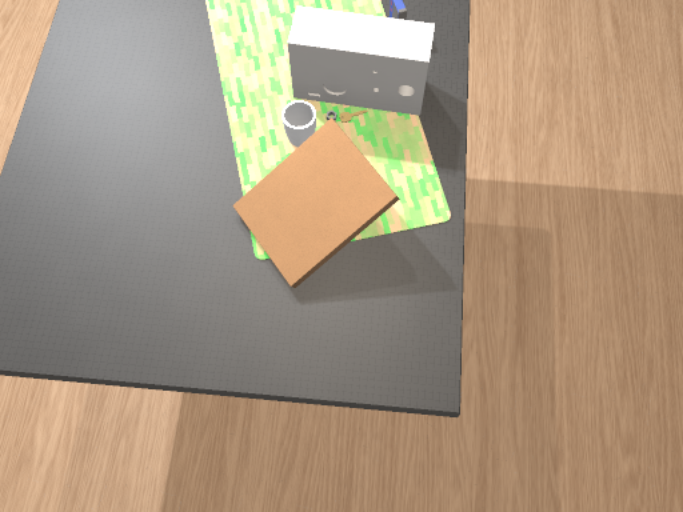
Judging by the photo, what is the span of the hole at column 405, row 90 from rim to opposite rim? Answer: 2.7cm
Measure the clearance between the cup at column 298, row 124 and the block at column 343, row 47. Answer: 4.6cm
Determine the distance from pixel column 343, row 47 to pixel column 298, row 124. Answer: 15.4cm
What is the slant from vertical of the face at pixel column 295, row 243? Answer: 67°
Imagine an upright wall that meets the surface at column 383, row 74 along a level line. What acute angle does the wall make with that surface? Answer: 0°
